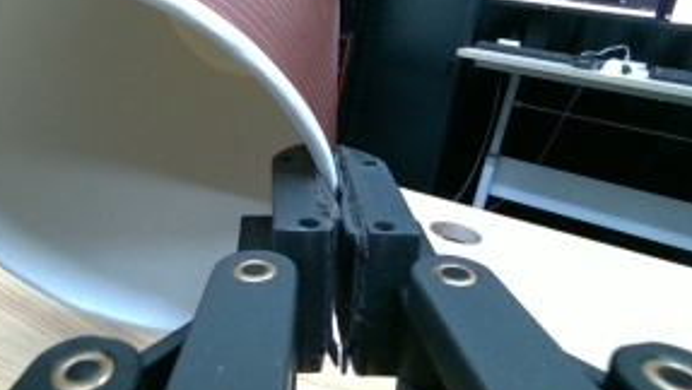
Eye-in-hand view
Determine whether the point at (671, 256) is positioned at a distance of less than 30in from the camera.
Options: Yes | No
No
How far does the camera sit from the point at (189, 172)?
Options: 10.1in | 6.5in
6.5in
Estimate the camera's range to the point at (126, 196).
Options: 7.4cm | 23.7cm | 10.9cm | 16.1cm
16.1cm
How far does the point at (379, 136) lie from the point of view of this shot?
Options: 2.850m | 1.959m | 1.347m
1.959m
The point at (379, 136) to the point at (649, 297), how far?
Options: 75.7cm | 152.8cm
152.8cm
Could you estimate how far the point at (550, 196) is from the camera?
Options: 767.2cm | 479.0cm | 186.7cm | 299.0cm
186.7cm
